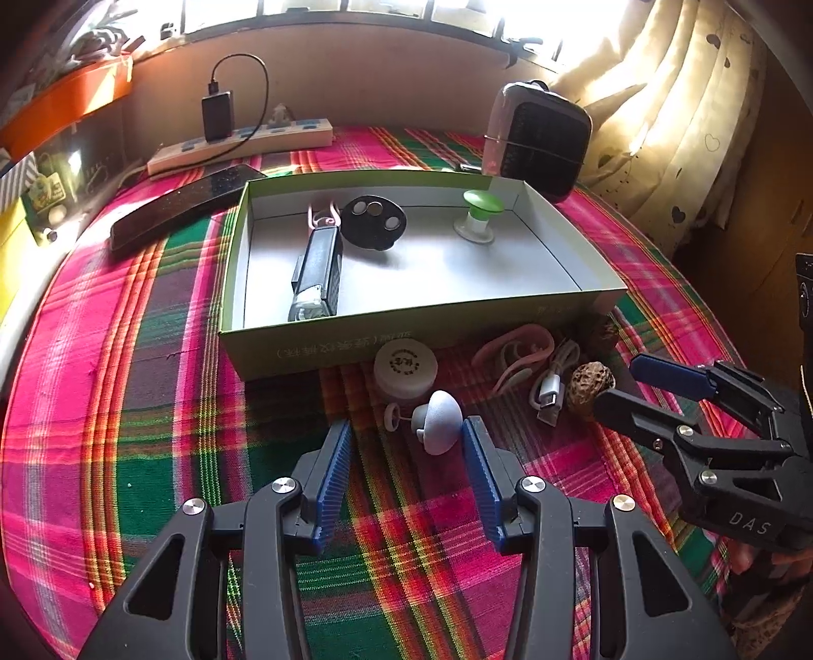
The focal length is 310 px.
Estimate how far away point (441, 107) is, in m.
0.438
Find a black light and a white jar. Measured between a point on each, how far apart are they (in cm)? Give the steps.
Black light: at (315, 274), depth ≈ 13.9 cm
White jar: at (406, 367), depth ≈ 12.8 cm
Difference across the image ≈ 6.0 cm
Depth difference = 13.9 − 12.8 = 1.1 cm
Distance = √(difference across the image² + depth difference²) = √(6.0² + 1.1²) = 6.1 cm
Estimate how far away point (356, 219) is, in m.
0.192
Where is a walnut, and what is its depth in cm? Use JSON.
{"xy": [589, 388], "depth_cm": 13.2}
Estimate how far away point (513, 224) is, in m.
0.255
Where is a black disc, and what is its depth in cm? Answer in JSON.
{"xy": [373, 220], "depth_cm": 19.3}
